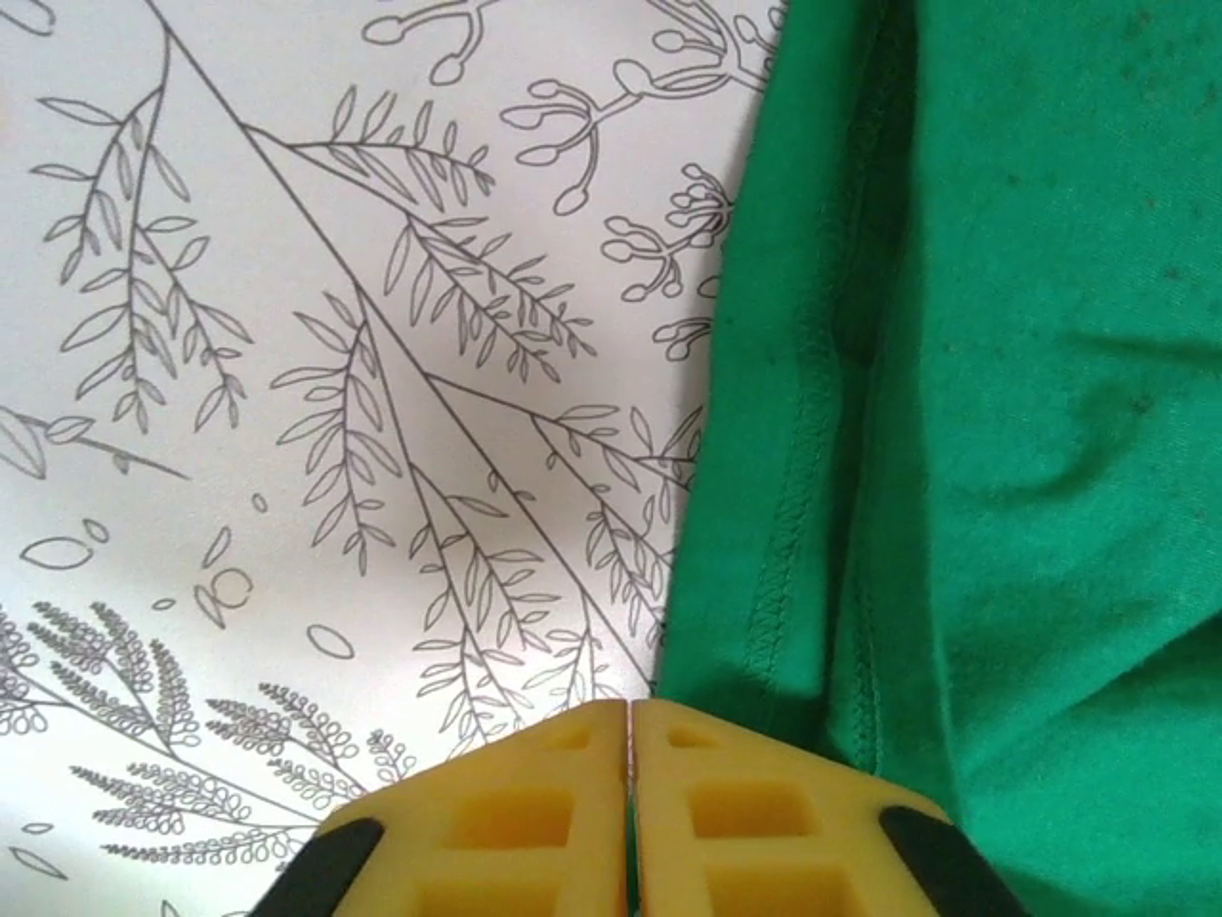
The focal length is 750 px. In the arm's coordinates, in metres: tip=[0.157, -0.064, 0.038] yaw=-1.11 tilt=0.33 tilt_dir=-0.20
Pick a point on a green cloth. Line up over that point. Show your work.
Green cloth: pixel (948, 577)
Where the gripper would land: (593, 635)
Offset right in the image ≈ 0.057 m
Offset up in the image ≈ 0.009 m
Image right, in the arm's axes = (cos(yaw), sin(yaw)) = (cos(-1.11), sin(-1.11)) = (0.445, -0.896)
Image up, in the arm's axes = (-sin(yaw), cos(yaw)) = (0.896, 0.445)
Move = offset right × image right + offset up × image up = 0.057 × (0.445, -0.896) + 0.009 × (0.896, 0.445) = (0.033, -0.047) m
Goal = tip + move = (0.157, -0.064) + (0.033, -0.047) = (0.190, -0.111) m
Distance to move = √(0.033² + (-0.047)²) = 0.057 m
Lined up before moving (within 0.02 m)? 0.057 ≥ 0.02, so no
